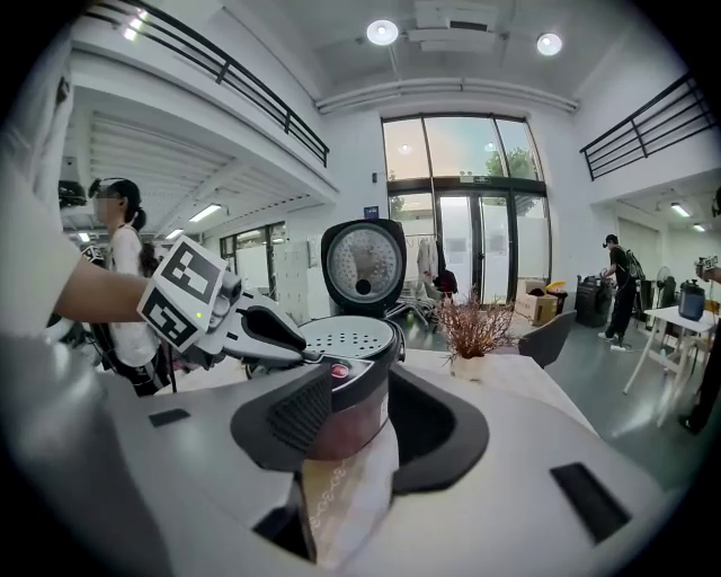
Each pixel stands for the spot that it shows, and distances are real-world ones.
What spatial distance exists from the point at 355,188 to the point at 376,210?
669 millimetres

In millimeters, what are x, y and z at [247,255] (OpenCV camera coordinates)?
(-3450, -877, 4594)

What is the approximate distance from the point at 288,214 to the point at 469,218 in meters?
4.010

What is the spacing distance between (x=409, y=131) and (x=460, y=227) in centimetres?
243.9

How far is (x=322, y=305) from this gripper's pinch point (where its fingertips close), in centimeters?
325.0

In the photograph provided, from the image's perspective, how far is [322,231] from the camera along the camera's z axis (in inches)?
140.94

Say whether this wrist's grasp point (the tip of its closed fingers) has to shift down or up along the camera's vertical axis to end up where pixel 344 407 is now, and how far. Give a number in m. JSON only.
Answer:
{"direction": "down", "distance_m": 0.098}

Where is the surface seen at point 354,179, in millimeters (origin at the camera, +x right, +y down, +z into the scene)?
(-140, -2186, 3250)

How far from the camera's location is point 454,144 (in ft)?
9.048

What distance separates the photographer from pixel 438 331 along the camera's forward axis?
2.361 metres

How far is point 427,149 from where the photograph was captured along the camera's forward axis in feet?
9.614

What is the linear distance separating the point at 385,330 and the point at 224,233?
20.855 ft

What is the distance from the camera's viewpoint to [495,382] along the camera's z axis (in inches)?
14.76

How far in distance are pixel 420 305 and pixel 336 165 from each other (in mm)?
3411

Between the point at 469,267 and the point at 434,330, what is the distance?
1.625 meters

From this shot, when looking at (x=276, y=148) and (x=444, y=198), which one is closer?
(x=276, y=148)

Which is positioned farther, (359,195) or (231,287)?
(359,195)

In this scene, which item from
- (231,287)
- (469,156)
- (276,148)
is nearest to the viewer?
(231,287)

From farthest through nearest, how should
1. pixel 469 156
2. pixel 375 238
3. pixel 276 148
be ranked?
pixel 469 156 > pixel 276 148 > pixel 375 238

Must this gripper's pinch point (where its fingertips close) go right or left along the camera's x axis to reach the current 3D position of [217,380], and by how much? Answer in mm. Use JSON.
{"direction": "left", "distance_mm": 472}

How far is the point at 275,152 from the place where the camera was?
171.2cm

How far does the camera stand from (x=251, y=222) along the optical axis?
169.08 inches

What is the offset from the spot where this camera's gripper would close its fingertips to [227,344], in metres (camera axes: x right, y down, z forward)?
(-0.140, 0.013, 0.047)

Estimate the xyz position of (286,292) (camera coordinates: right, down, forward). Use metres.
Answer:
(-1.636, 0.183, 3.584)

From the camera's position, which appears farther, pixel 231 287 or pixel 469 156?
pixel 469 156

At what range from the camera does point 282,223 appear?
13.574 ft

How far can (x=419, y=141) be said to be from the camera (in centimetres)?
295.3
